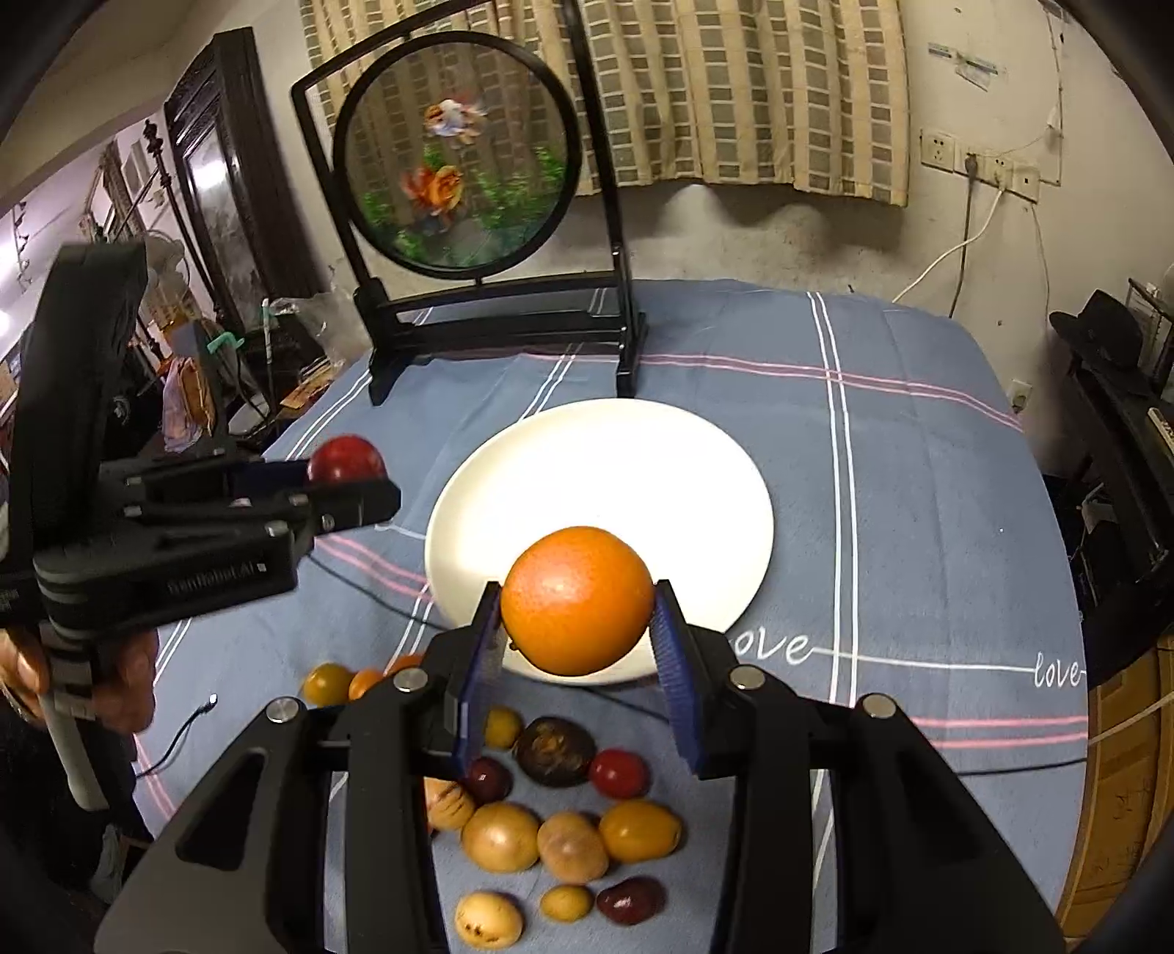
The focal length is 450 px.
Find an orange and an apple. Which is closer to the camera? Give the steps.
Orange: at (576, 598), depth ≈ 9.8 cm
Apple: at (345, 459), depth ≈ 16.4 cm
Depths: 9.8 < 16.4
Closer: orange
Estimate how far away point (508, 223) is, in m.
0.421
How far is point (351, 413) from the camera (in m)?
0.542
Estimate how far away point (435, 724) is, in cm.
6.6
